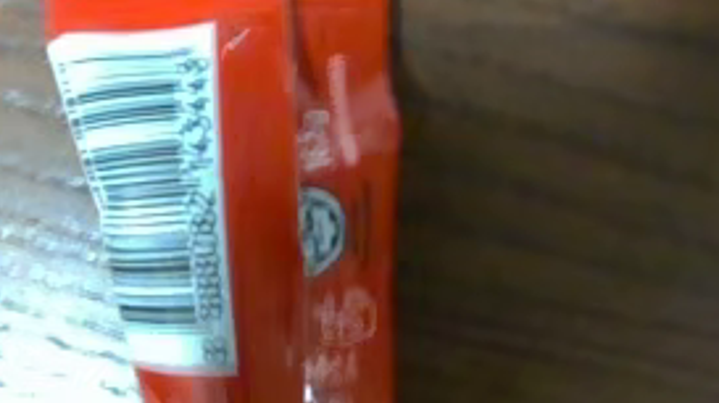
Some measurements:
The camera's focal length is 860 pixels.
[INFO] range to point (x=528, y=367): 10 centimeters
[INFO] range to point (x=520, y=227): 9 centimeters
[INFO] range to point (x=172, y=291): 9 centimeters
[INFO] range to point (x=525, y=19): 9 centimeters
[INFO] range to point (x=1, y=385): 10 centimeters
